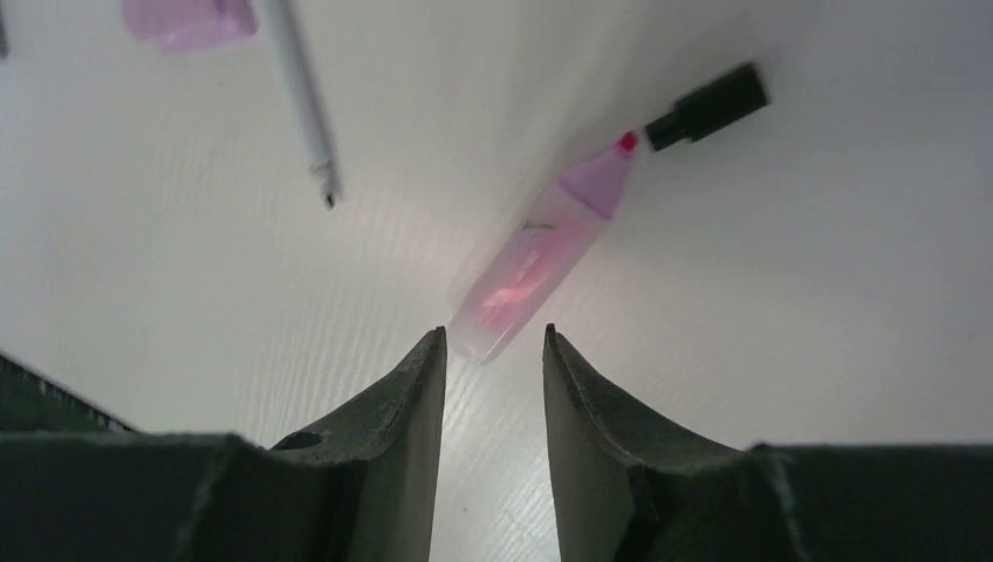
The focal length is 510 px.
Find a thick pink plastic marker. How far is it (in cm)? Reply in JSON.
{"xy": [570, 216], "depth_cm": 16.4}
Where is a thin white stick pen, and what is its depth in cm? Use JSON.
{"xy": [274, 29], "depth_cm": 17.4}
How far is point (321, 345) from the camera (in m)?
0.23
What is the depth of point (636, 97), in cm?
15.6
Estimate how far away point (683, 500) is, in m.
0.05
